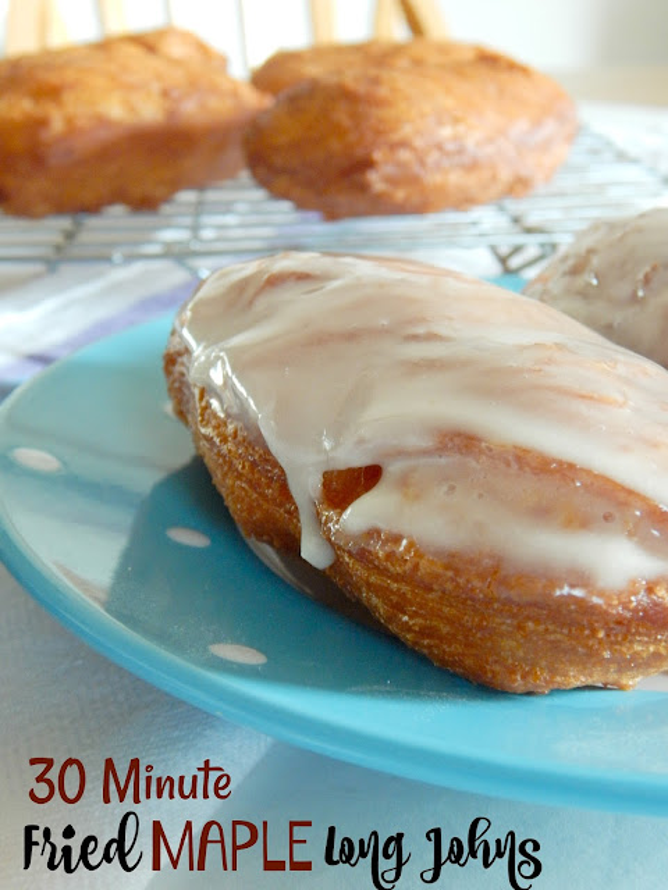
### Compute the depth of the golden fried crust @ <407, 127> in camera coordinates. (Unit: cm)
49.2 centimeters, roughly.

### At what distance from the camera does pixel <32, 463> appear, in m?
Estimated at 0.356 meters.

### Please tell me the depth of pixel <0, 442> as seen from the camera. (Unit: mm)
It's about 362 millimeters away.

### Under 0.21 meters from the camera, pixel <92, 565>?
No.

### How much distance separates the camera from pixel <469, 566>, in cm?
30.5 centimeters from the camera.

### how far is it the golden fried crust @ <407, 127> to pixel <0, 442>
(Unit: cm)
My estimate is 18.7 centimeters.

